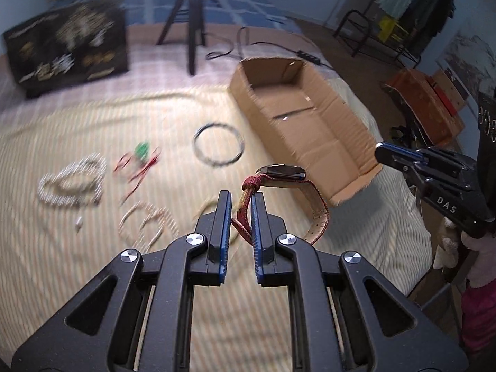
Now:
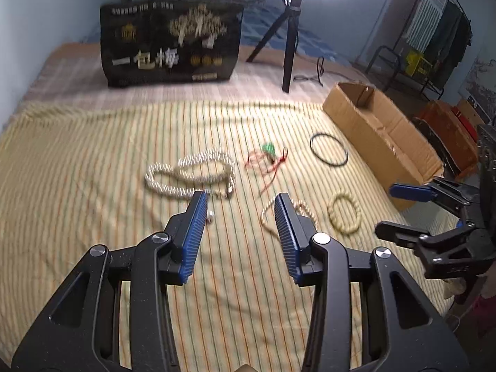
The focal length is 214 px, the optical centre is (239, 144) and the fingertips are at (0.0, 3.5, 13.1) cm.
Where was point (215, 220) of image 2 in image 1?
[83, 226]
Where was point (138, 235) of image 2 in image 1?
[36, 240]
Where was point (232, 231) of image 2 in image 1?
[95, 236]
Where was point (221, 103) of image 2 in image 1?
[107, 103]
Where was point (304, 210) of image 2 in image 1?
[166, 219]
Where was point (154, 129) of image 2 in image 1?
[49, 139]
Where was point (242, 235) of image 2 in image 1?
[103, 240]
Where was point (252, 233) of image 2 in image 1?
[111, 239]
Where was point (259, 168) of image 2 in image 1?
[126, 173]
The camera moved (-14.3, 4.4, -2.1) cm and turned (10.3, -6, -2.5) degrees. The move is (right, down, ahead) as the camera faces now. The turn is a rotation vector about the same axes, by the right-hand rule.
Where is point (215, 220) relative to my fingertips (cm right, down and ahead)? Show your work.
Same point in image 1: (83, 226)
Lens distortion: too large to triangulate
Depth: about 20.8 cm
Right of the camera: about -2.5 cm
Down from the camera: about 7.8 cm
From the fingertips = (right, down, depth) - fingertips = (-2.5, 7.8, 20.8) - (0.0, 3.5, 13.1) = (-2.5, 4.3, 7.7) cm
Would closing now pinch that exact spot? no
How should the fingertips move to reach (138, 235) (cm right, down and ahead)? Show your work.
Same point in image 1: (36, 240)
Lens distortion: too large to triangulate
Depth: about 17.5 cm
Right of the camera: about -9.6 cm
Down from the camera: about 8.7 cm
From the fingertips = (right, down, depth) - fingertips = (-9.6, 8.7, 17.5) - (0.0, 3.5, 13.1) = (-9.6, 5.2, 4.4) cm
Would closing now pinch that exact spot? no
